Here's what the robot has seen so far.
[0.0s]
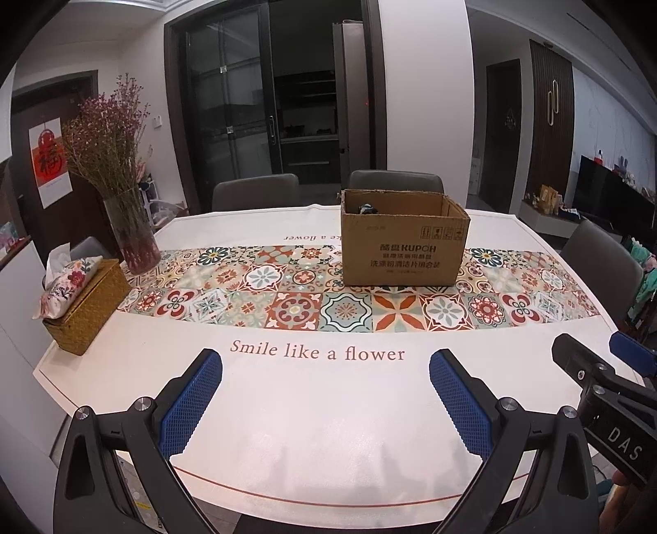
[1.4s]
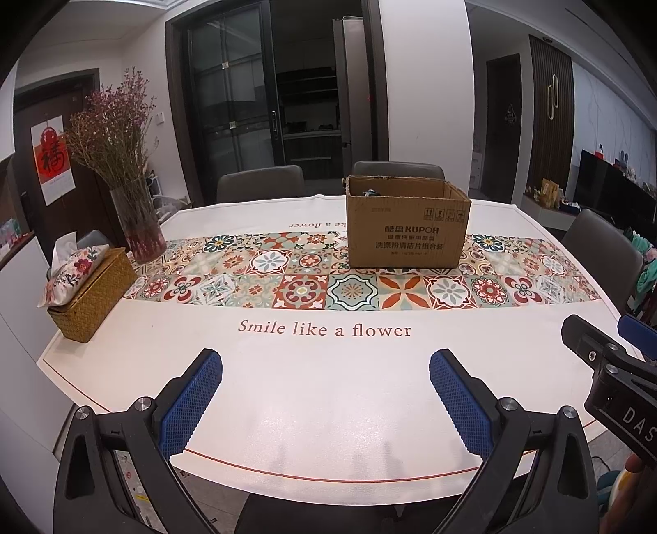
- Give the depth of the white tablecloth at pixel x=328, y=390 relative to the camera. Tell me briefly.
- Maybe 30.5cm.
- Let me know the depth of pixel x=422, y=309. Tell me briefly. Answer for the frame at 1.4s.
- Around 40.4cm.
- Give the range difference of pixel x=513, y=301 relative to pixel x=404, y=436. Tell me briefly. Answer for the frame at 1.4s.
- It's 15.0cm deeper.
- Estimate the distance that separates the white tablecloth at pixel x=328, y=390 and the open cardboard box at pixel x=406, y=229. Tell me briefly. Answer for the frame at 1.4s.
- roughly 30.9cm
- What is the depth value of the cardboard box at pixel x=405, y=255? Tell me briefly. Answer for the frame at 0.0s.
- That's 44.6cm.
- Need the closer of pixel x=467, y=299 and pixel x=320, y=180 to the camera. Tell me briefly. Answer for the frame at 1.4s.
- Pixel x=467, y=299, by the look of it.
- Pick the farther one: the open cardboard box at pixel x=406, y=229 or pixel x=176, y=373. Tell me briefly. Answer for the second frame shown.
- The farther one is the open cardboard box at pixel x=406, y=229.
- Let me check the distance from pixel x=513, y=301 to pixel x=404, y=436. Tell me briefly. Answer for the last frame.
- Close to 34.3cm.
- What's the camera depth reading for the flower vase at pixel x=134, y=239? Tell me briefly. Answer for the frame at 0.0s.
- The flower vase at pixel x=134, y=239 sits about 56.9cm away.
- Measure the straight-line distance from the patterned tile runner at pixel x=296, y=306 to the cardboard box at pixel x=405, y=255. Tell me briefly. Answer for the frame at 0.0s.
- Best guess: 22.2cm.
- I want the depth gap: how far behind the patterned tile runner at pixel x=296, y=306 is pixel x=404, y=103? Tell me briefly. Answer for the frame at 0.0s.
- I'd say 77.4cm.
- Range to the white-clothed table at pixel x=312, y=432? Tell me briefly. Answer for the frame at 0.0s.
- The camera is 27.5cm from the white-clothed table at pixel x=312, y=432.
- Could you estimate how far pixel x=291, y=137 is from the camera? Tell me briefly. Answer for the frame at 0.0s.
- That's 332.5cm.
